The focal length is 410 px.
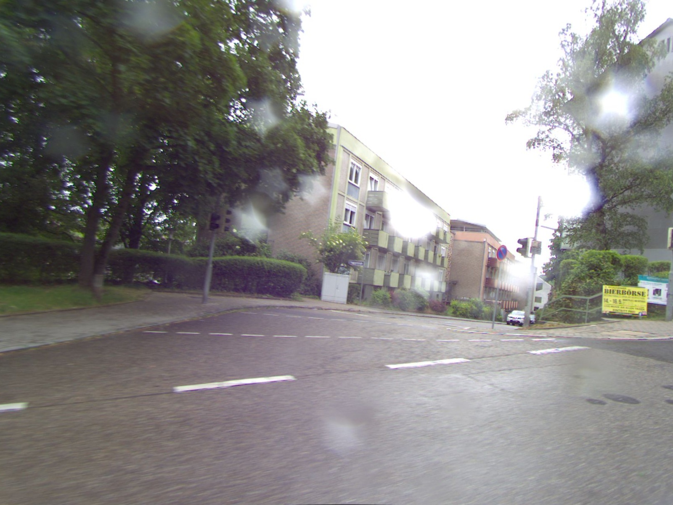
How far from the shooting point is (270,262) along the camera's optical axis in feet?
61.1

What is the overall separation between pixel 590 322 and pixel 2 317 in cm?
1357

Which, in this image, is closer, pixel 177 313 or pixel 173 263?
pixel 177 313

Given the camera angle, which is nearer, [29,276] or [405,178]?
[29,276]

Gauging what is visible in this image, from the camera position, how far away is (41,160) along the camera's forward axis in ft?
60.9

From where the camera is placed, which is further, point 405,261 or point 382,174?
point 405,261

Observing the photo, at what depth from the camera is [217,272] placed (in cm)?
1729

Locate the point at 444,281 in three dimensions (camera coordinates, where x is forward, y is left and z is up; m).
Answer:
(56.65, -14.93, -3.81)

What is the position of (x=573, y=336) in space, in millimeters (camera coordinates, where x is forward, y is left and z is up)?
(8577, -4968, -1701)

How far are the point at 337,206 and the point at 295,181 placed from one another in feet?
51.2

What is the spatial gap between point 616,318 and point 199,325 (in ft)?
37.1

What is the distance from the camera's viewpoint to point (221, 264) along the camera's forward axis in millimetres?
16893

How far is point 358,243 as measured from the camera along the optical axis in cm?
2441

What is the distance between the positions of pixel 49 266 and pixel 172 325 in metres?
5.96

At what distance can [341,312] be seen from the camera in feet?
48.1

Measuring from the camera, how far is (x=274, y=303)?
51.6ft

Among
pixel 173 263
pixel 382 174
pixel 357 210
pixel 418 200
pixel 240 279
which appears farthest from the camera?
pixel 418 200

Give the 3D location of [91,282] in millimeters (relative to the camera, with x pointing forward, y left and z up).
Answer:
(10858, 6351, -735)

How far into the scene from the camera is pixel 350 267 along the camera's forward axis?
29560mm

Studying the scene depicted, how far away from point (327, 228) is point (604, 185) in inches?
549

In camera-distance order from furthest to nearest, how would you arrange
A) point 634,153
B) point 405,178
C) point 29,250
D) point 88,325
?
1. point 405,178
2. point 634,153
3. point 29,250
4. point 88,325

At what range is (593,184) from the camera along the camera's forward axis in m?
19.0

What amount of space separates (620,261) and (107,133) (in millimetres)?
16544
